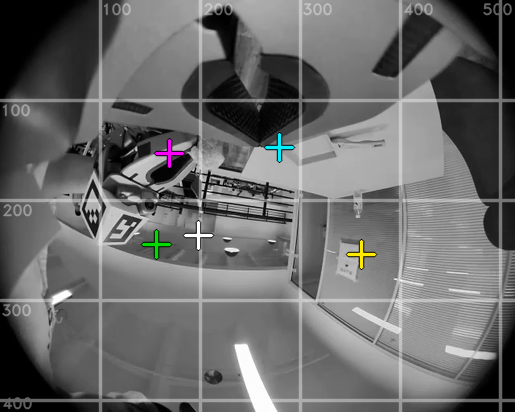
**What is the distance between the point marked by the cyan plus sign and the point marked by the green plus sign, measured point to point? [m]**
4.46 meters

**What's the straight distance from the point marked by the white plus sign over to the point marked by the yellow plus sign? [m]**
I'd say 3.96 meters.

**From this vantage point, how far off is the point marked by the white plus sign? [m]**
I'd say 3.50 meters.

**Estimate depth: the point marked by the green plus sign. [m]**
Estimated at 3.00 meters.

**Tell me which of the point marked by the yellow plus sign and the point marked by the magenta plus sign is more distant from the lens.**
My answer is the point marked by the yellow plus sign.

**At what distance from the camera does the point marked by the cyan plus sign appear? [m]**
Roughly 0.45 meters from the viewpoint.

